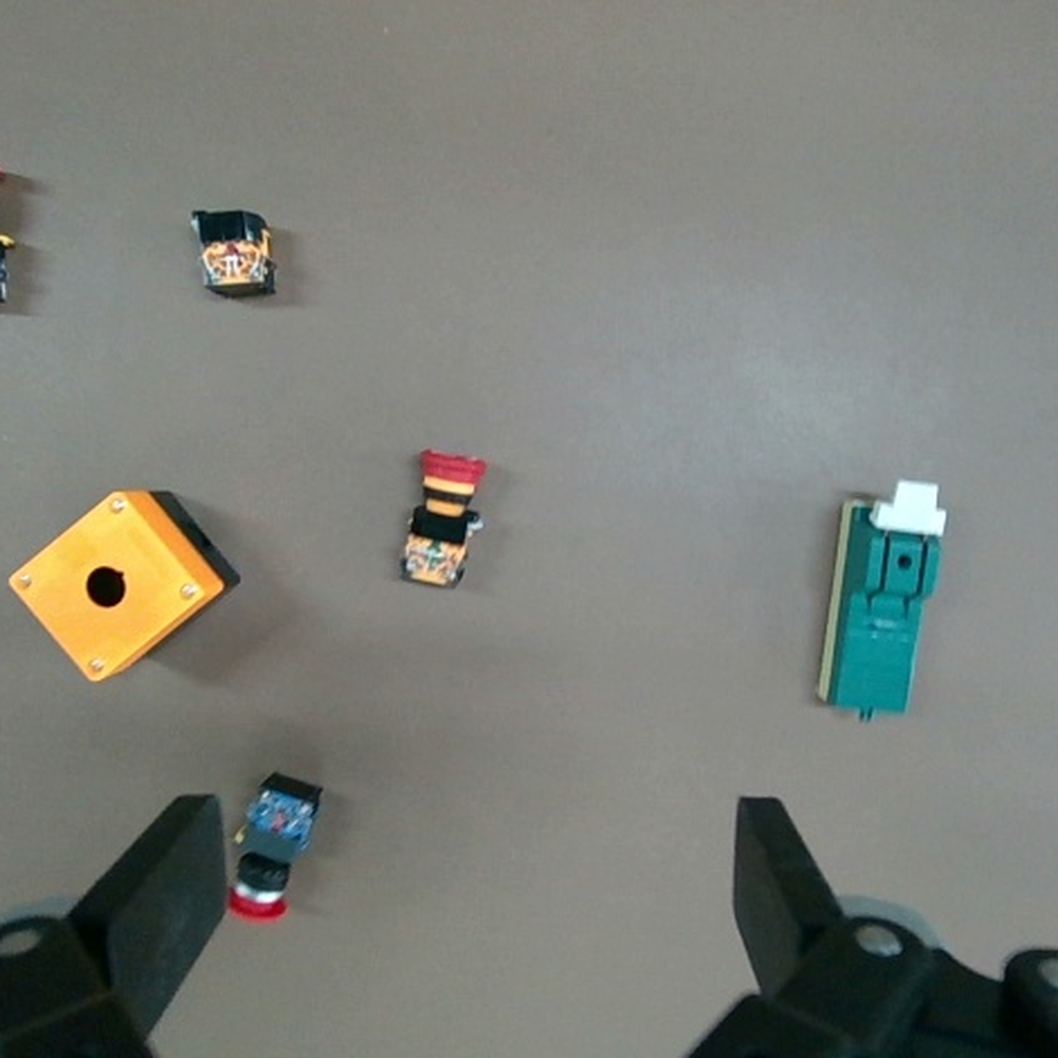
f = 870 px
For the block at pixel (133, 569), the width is 9.4cm.
